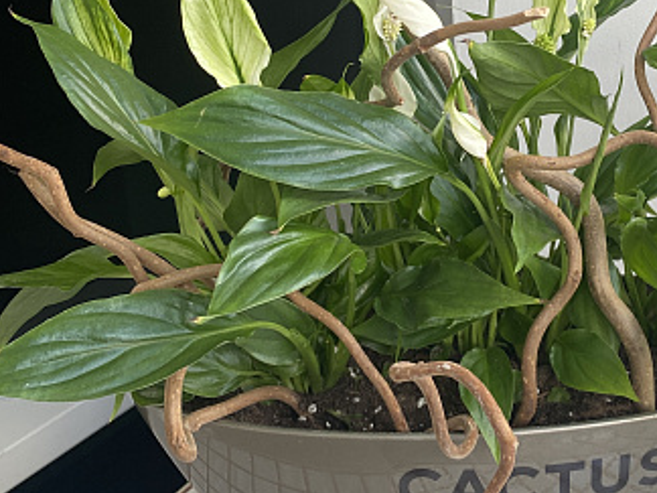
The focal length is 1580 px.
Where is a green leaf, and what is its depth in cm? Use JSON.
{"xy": [307, 138], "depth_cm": 79.5}
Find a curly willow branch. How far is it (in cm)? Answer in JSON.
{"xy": [441, 418], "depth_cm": 79.8}
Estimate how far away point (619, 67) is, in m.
1.227
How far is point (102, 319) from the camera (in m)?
0.799
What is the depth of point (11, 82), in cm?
113.5
